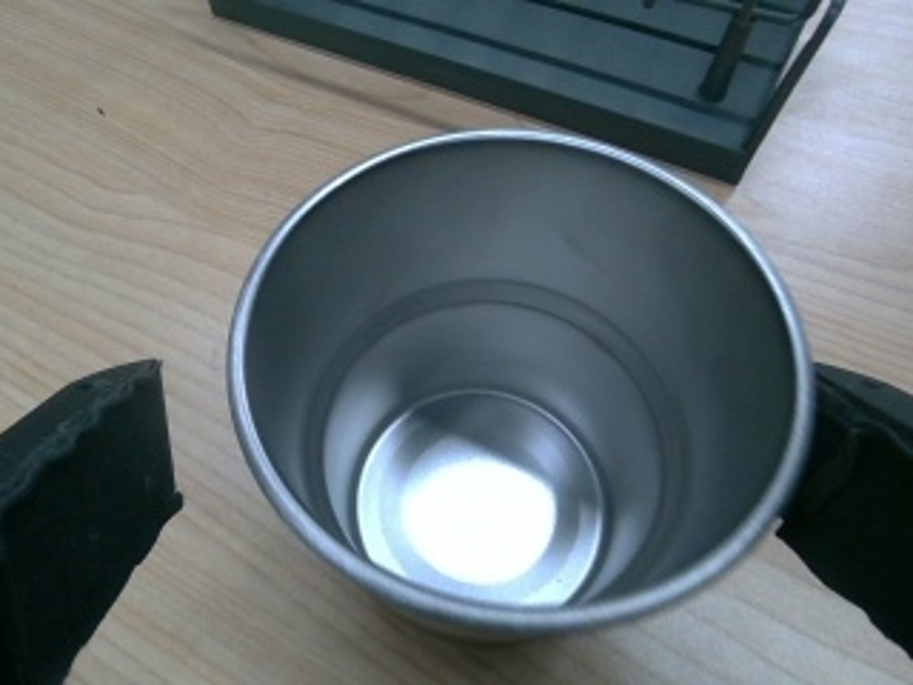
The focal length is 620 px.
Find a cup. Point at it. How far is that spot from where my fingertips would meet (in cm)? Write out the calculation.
Where the fingertips would meet: at (461, 378), depth ≈ 11.2 cm
Cup: at (509, 415), depth ≈ 14.8 cm
Ahead = object depth - fingertip depth = 14.8 - 11.2 = 3.6 cm
Right of the fingertips ≈ 1.4 cm
Down from the fingertips ≈ 1.1 cm
Straight-line distance = √(ahead² + right² + down²) = √(3.6² + 1.4² + 1.1²) = 4.0 cm
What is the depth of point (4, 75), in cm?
26.0
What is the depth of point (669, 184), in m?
0.097
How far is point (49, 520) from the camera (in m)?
0.063
